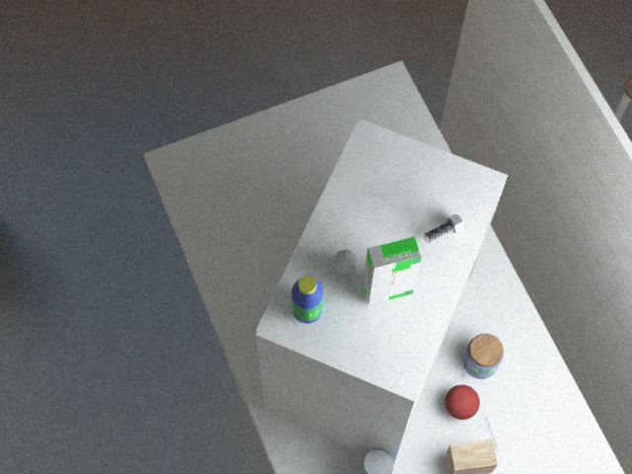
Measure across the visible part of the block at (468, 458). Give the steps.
Physical span ≈ 10.0 cm
Opposite edges: (447, 461), (494, 455)
Apparent span = √((494 - 447)² + (461 - 455)²) = 47 px
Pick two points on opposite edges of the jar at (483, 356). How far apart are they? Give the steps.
Physical span ≈ 7.6 cm
Opposite edges: (467, 348), (499, 364)
Apparent span = √((499 - 467)² + (364 - 348)²) = 36 px
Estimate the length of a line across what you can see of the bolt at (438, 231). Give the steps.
Physical span ≈ 7.5 cm
Opposite edges: (425, 238), (461, 220)
Apparent span = √((461 - 425)² + (238 - 220)²) = 40 px
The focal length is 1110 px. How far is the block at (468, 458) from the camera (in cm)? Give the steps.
Depth = focal length × physical span / apparent span = 1110 × 10.0 / 47 = 236.2 cm
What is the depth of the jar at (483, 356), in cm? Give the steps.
Depth = focal length × physical span / apparent span = 1110 × 7.6 / 36 = 234.3 cm
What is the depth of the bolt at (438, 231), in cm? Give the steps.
Depth = focal length × physical span / apparent span = 1110 × 7.5 / 40 = 208.1 cm
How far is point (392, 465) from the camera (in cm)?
228.3
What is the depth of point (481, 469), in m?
2.348
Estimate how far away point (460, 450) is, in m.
2.337
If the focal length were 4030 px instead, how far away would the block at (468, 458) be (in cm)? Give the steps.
Depth = focal length × physical span / apparent span = 4030 × 10.0 / 47 = 857.4 cm
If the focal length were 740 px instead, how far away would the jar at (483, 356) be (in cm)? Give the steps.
Depth = focal length × physical span / apparent span = 740 × 7.6 / 36 = 156.2 cm
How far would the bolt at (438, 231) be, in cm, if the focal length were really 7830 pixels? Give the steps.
Depth = focal length × physical span / apparent span = 7830 × 7.5 / 40 = 1468.1 cm
